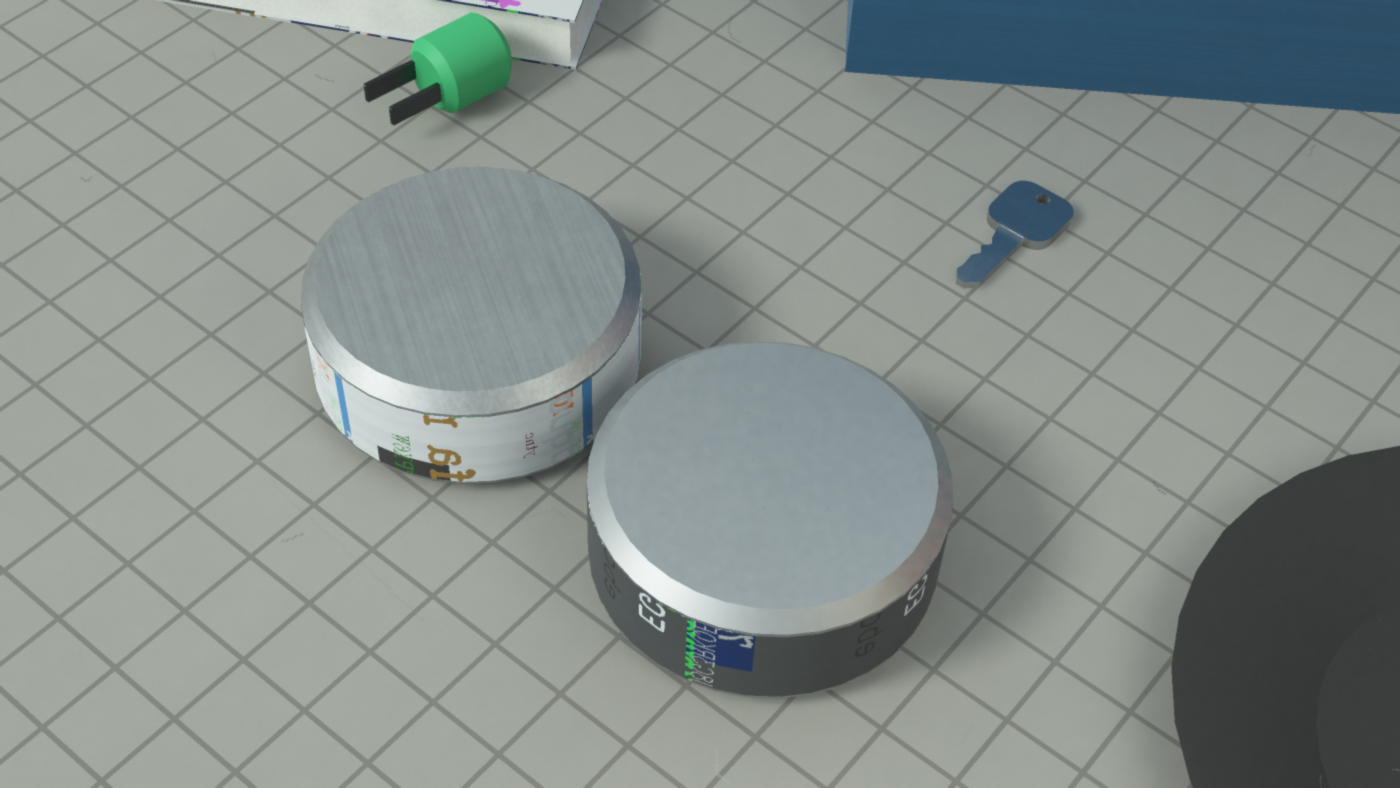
Q: Checking: how far is the can at (767, 518) from my camera right now? Give it in meters. Return JSON.
A: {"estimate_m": 0.423}
Q: Estimate the distance between the camera and the key at (1016, 228). Give it in meters. Return JSON.
A: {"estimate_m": 0.530}
Q: Give me the depth of the charger at (448, 68). Give it in meters. Return JSON.
A: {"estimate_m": 0.540}
